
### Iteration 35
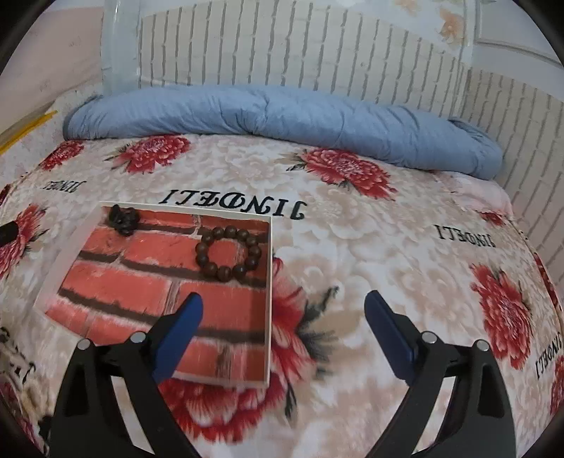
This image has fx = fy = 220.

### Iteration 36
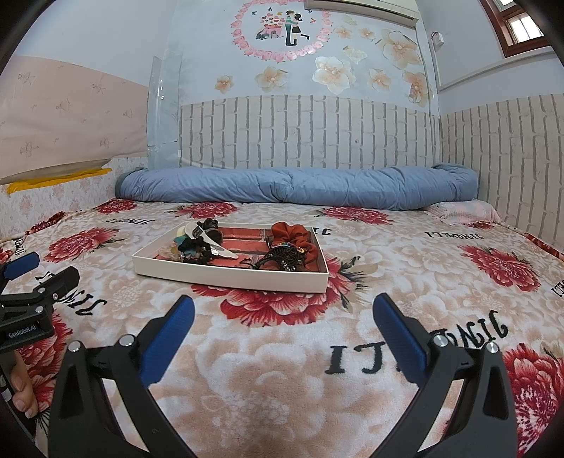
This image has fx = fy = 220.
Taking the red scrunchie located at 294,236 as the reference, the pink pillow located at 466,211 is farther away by 289 millimetres.
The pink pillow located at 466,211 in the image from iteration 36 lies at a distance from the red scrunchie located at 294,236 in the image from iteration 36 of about 862 millimetres.
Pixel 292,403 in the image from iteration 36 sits 139 millimetres from the camera.
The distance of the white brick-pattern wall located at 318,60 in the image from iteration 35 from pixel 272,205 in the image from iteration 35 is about 864 millimetres.
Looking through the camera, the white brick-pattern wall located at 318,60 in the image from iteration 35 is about 777 millimetres away.
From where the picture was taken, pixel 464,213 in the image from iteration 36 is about 723 millimetres away.
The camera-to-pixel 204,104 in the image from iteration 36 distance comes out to 1215 millimetres.
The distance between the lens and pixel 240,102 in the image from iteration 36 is 1204 millimetres.
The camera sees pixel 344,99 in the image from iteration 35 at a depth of 691 millimetres.
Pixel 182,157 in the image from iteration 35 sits 514 millimetres from the camera.
